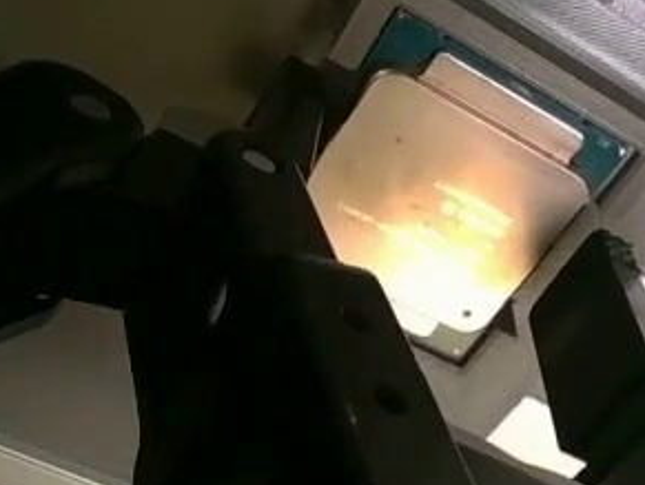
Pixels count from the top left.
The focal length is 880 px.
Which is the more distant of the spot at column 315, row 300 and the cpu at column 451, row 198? The cpu at column 451, row 198
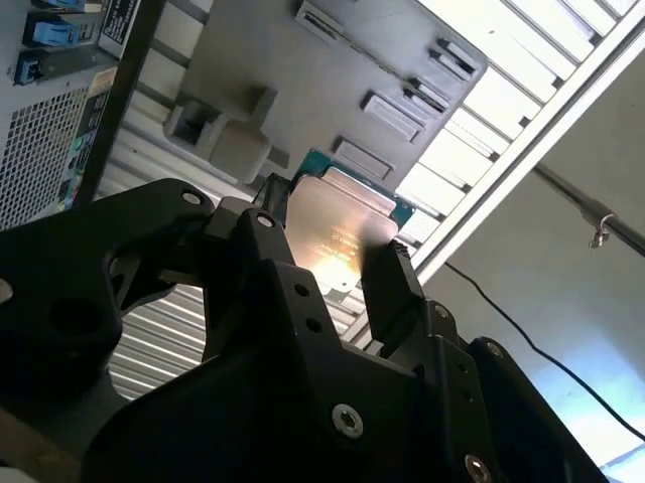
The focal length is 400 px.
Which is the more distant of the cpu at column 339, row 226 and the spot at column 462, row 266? The spot at column 462, row 266
